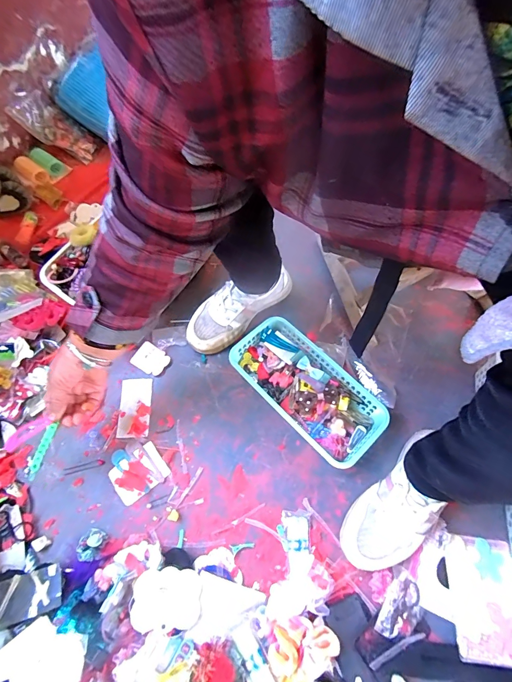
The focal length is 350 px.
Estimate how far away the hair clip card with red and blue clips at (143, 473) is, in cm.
54.5
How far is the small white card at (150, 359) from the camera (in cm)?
63.7
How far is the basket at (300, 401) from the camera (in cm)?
59.5
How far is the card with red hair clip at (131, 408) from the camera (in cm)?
59.6
